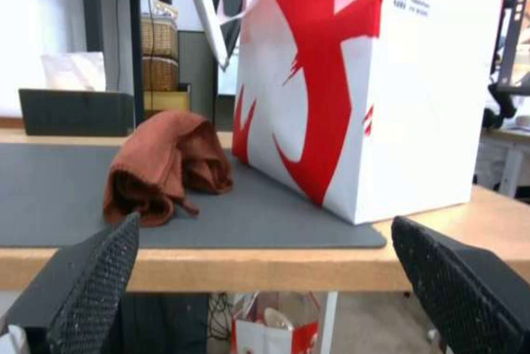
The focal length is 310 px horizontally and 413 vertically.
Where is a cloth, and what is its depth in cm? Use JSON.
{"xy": [173, 153], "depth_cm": 31.7}
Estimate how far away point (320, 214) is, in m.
0.33
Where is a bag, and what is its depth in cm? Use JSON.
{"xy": [363, 75], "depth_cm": 27.3}
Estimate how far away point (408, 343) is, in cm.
140.7
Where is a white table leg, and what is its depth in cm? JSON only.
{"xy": [324, 347], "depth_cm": 99.8}
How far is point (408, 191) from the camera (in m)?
0.34
